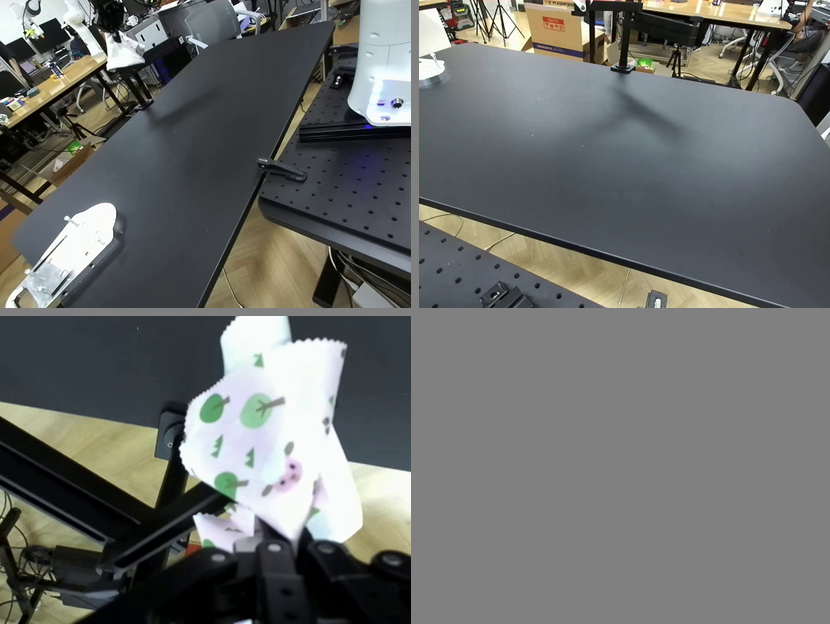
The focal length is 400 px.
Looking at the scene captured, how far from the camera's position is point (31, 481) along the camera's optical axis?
0.354 metres

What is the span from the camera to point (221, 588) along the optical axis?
117mm

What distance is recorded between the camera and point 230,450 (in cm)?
16.4

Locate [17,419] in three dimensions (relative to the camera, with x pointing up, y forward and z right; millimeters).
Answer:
(193, 1539, -713)

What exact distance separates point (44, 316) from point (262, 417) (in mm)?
375

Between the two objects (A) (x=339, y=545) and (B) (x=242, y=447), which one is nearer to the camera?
(A) (x=339, y=545)

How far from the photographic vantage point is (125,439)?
1.533 meters

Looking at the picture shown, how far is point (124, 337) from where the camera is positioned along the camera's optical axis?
1.469 ft

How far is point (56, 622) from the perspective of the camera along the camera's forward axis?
2.539 metres

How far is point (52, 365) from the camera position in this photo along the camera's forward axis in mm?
483

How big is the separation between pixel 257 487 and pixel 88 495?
10.14 inches

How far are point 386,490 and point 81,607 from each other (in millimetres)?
1725

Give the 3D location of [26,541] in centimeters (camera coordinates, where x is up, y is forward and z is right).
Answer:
(-36.4, 203.8, -90.8)

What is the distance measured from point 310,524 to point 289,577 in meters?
0.055

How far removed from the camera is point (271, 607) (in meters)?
0.091

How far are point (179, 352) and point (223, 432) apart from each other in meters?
0.308

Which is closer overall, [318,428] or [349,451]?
[318,428]

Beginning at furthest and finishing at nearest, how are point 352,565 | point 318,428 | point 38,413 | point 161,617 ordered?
point 38,413 → point 318,428 → point 352,565 → point 161,617

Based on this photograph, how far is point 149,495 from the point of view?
5.694 ft

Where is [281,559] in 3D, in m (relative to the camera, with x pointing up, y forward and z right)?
(-0.027, 0.120, 0.023)

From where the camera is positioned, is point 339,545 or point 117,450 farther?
point 117,450

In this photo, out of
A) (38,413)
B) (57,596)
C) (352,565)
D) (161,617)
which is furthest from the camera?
(57,596)

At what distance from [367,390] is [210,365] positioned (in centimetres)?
17.6
